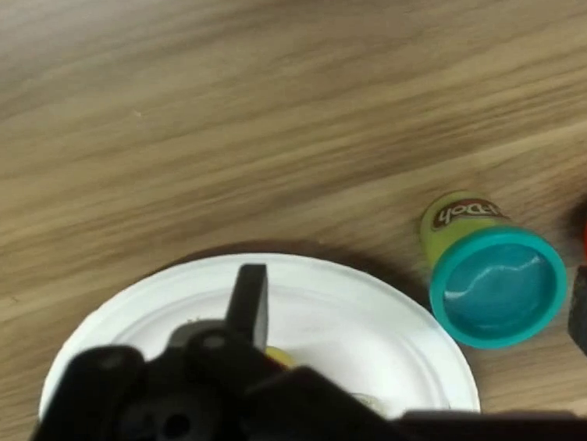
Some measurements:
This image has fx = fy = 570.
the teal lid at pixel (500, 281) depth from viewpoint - 0.218 metres
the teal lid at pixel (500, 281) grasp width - 0.050 metres
